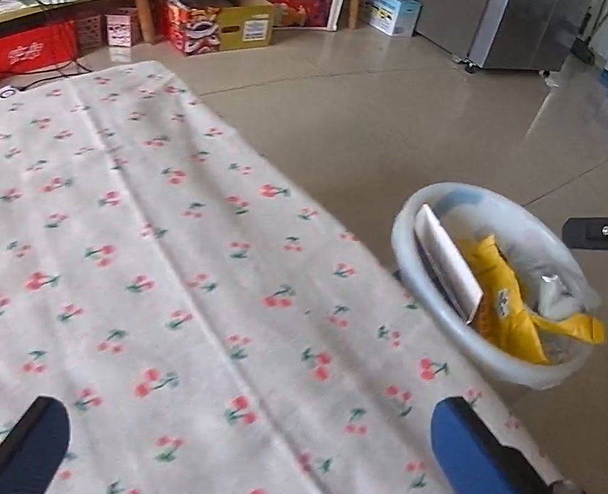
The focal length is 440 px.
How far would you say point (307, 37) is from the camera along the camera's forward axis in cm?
131.0

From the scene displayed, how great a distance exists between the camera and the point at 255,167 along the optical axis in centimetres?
30.2

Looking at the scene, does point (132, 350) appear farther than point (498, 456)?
Yes

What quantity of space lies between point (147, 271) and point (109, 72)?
238 mm

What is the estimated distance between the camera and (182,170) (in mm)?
276

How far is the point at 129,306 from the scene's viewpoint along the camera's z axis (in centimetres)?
20.3

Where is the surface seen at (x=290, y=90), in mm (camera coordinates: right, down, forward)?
(-25, -385, 1026)

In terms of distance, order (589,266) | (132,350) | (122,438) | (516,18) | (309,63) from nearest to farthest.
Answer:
(122,438) → (132,350) → (589,266) → (309,63) → (516,18)

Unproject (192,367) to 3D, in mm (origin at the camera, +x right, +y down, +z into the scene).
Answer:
(-50, 55, 189)

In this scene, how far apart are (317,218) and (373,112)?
2.772 ft

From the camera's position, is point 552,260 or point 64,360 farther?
point 552,260

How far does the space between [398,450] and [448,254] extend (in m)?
0.144

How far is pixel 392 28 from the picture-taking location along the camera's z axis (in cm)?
149.4

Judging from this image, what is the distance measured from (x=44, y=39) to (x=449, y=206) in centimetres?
106.4

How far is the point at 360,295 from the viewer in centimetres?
24.5

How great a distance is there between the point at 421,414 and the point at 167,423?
0.124 m

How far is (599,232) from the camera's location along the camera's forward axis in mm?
214

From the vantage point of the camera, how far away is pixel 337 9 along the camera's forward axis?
4.438 feet

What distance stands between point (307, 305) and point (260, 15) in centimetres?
112.0

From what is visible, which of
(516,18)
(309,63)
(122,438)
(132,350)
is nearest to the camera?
(122,438)

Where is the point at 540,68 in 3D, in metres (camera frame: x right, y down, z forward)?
(1.110, -0.829, 1.679)

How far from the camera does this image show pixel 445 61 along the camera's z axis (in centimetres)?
146.1

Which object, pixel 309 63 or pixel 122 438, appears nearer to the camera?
pixel 122 438
